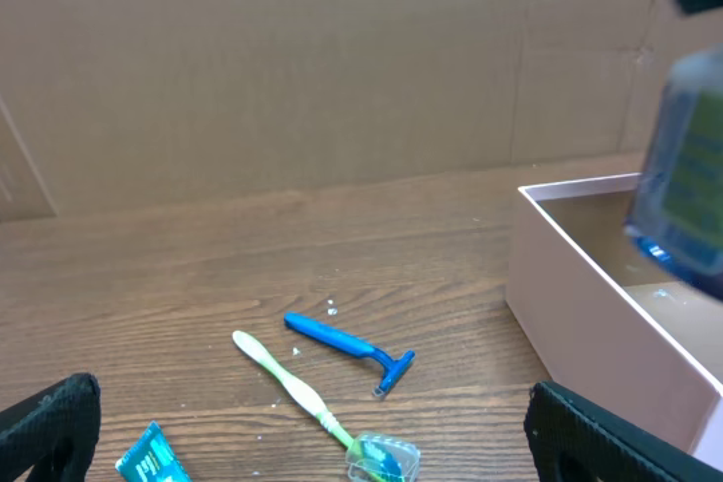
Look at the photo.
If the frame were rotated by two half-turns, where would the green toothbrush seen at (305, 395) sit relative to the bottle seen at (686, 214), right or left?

Left

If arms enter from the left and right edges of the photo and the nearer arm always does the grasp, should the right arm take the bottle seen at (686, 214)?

Yes

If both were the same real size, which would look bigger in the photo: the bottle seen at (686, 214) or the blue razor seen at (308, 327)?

The bottle

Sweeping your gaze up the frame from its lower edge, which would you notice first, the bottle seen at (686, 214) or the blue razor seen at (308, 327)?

The blue razor

